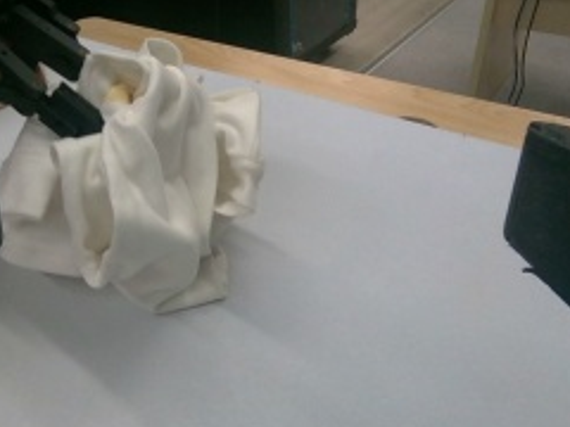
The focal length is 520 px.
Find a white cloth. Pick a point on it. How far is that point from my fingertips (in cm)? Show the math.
Where the fingertips would meet: at (256, 181), depth ≈ 11.2 cm
White cloth: at (122, 195), depth ≈ 22.5 cm
Ahead = object depth - fingertip depth = 22.5 - 11.2 = 11.3 cm
Right of the fingertips ≈ -4.9 cm
Down from the fingertips ≈ 1.3 cm
Distance = √(ahead² + right² + down²) = √(11.3² + (-4.9)² + 1.3²) = 12.4 cm
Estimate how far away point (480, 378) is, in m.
0.245
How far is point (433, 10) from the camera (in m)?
2.552
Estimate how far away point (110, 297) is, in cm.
31.2
